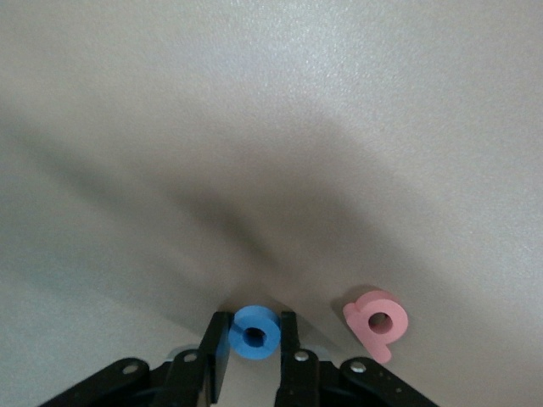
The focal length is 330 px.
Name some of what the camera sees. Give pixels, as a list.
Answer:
- blue foam ring (254, 331)

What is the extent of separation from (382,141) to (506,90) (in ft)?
0.16

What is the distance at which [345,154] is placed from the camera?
0.13m

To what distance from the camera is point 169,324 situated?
15.8 centimetres

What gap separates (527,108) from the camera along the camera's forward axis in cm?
12.7

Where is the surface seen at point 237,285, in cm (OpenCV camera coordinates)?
(-1.7, 3.6, 15.1)

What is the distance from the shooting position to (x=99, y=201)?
5.58 inches

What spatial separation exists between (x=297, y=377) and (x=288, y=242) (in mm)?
57

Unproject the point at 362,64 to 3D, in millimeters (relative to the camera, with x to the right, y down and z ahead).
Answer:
(34, -54, 124)

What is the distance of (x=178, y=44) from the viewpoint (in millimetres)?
124

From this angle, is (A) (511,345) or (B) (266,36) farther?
(A) (511,345)

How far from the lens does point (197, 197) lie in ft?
0.46

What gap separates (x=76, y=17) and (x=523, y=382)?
256 mm

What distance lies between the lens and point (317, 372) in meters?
0.11

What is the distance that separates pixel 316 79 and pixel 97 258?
0.404 feet

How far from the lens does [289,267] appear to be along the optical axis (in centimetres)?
14.8
